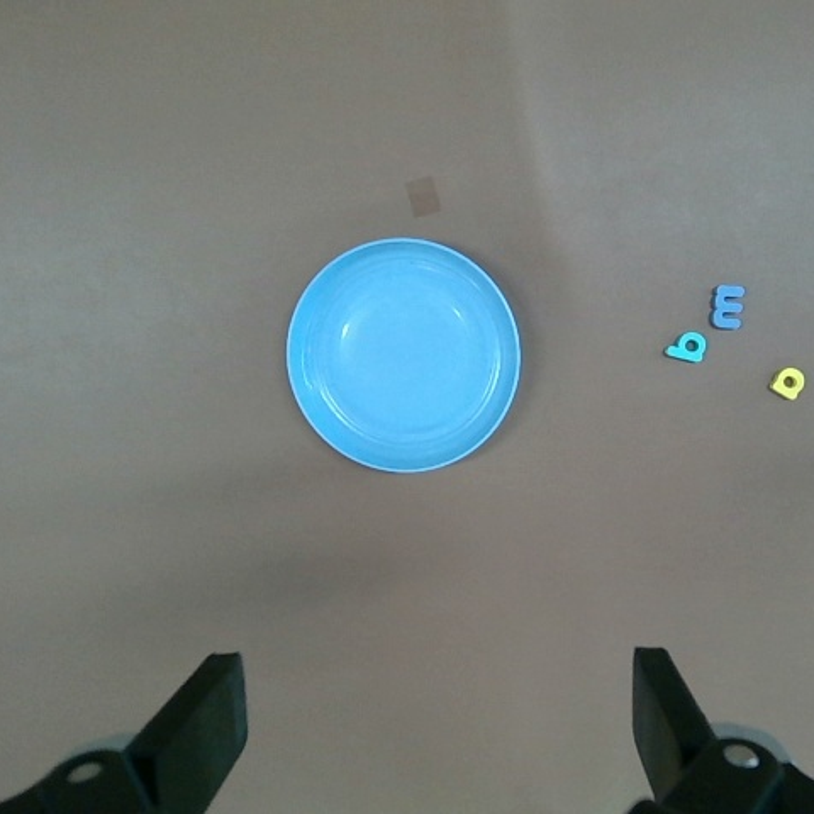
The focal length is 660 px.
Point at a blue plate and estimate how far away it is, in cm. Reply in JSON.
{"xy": [404, 338], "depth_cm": 57.1}
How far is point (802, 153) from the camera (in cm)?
55.2
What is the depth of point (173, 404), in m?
0.585
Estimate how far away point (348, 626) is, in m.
0.618
